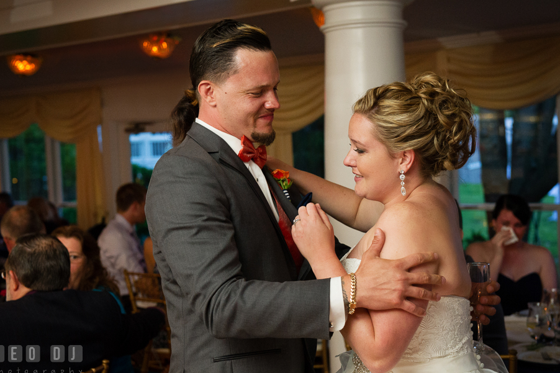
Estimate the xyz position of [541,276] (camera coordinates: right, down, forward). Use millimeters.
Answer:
(1914, 658, 3963)

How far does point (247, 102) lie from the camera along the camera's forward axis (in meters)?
1.55

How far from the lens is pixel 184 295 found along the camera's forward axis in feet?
4.65

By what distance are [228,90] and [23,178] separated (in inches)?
329

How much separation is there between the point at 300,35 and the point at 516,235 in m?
2.78

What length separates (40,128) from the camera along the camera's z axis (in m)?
8.33

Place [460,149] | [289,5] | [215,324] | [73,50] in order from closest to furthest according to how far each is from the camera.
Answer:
1. [215,324]
2. [460,149]
3. [289,5]
4. [73,50]

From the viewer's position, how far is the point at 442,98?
140 centimetres

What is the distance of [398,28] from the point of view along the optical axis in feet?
9.39

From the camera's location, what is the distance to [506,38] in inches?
204

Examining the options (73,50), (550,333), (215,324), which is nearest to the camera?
(215,324)

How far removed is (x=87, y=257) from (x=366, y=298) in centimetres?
215

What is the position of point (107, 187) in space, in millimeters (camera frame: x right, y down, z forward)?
(-2482, 9, 7809)

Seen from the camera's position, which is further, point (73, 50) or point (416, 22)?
point (73, 50)

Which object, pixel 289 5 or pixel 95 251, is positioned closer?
pixel 95 251

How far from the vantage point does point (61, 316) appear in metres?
2.15

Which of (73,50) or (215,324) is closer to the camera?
(215,324)

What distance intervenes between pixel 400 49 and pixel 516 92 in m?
2.90

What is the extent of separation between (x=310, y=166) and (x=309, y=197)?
5.37 metres

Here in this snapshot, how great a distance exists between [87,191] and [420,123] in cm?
724

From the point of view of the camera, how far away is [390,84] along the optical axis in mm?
1458

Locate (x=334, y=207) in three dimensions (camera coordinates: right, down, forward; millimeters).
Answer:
(199, 77, 1966)

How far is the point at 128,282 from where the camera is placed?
4.30 m
